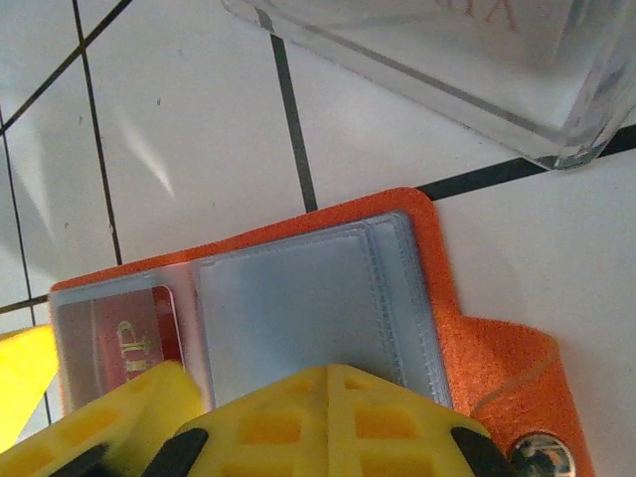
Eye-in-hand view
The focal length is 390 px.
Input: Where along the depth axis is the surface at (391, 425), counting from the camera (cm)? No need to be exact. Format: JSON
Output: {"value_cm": 7}
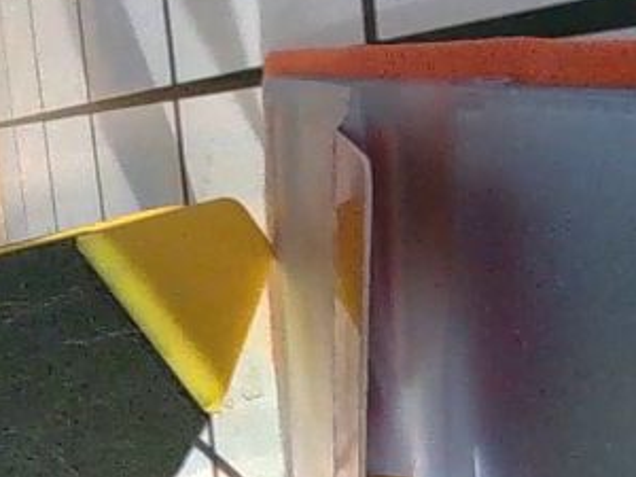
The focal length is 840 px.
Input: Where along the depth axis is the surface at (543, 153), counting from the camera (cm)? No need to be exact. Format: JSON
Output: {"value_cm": 9}
